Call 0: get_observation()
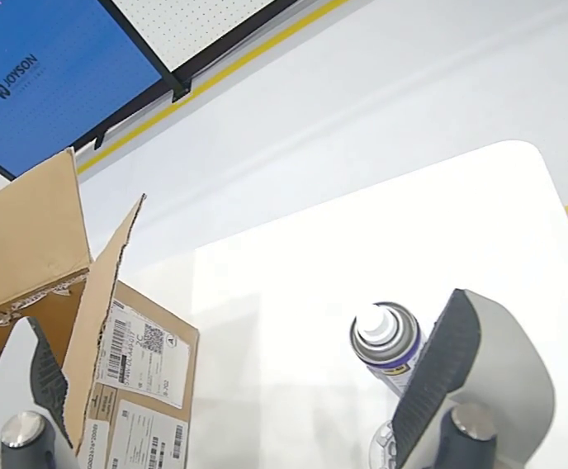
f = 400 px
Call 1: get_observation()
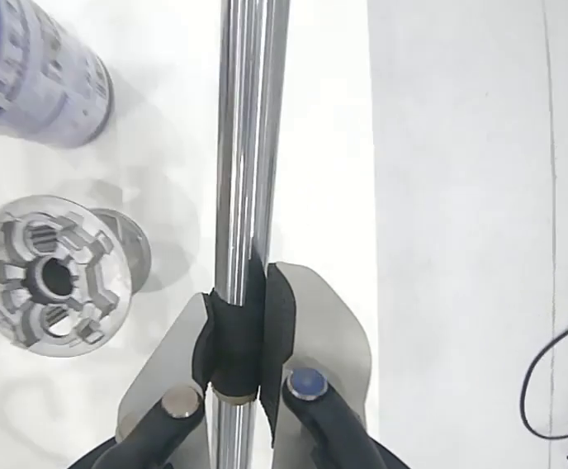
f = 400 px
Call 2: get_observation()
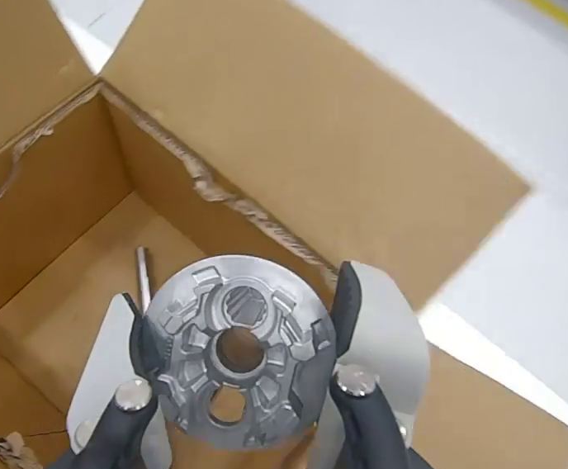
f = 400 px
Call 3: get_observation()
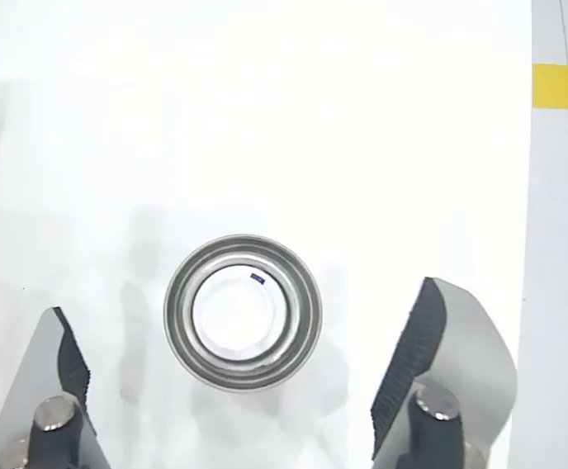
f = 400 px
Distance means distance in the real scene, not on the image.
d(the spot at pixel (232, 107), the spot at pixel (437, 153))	11.1cm.
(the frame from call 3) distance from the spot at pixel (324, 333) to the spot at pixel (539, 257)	75.6cm.
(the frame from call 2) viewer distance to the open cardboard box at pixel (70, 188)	36.4cm.
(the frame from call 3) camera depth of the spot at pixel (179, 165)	21.2cm.
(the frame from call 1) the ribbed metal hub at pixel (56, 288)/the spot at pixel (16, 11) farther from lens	The ribbed metal hub at pixel (56, 288).
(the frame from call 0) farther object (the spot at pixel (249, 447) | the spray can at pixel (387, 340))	The spot at pixel (249, 447).
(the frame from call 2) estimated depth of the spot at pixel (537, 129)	147.4cm.
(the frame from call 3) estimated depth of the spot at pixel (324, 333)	20.2cm.
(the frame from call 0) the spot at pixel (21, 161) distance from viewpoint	274.8cm.
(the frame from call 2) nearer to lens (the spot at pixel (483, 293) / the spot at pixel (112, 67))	The spot at pixel (112, 67).
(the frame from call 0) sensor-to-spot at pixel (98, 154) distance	256.1cm.
